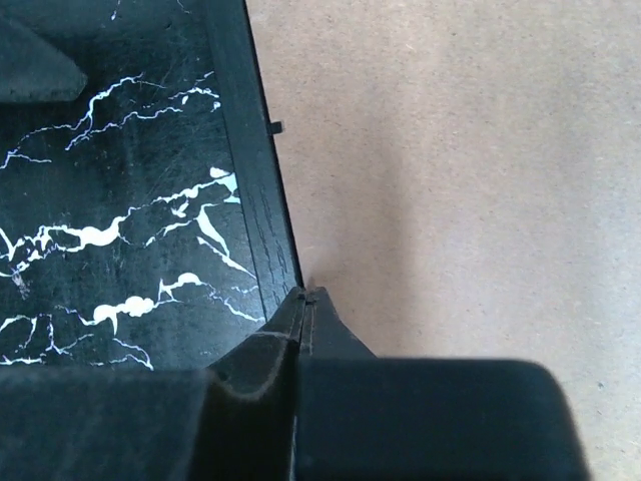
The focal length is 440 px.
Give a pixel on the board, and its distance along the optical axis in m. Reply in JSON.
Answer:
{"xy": [174, 155], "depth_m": 0.176}

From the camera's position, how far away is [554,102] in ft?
0.465

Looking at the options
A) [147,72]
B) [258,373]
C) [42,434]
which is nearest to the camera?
[42,434]

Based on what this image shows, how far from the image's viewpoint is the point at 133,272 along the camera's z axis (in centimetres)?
18.2

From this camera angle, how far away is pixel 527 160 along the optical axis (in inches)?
5.68

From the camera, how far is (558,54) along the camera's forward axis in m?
0.140

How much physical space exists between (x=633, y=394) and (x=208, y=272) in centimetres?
16.1

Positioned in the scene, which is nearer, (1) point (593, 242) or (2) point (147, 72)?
(1) point (593, 242)

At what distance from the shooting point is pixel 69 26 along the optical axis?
179 millimetres

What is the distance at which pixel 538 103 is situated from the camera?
14.2 centimetres

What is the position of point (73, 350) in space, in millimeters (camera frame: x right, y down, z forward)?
(-108, 48, 190)

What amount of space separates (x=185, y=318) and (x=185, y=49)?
0.107m

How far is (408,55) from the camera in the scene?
0.149 metres

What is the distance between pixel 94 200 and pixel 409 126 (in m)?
0.132

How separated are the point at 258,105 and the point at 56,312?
126 mm

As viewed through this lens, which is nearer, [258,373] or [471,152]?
[258,373]

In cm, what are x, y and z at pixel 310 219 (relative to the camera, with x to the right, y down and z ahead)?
(-0.3, -0.7, 15.8)

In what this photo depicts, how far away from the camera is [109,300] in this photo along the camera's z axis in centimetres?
18.5
